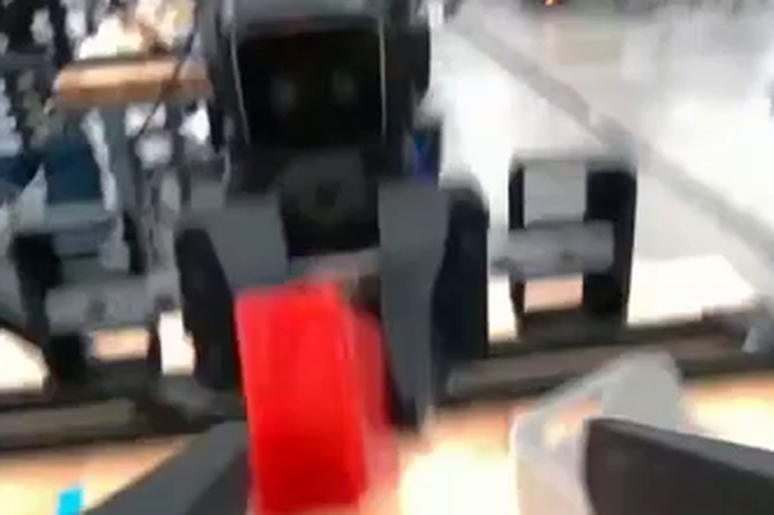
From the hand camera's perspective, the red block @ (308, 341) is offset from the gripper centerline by 0.013 meters up.
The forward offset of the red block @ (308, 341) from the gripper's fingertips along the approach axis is 0.011 meters.
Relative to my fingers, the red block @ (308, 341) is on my left.
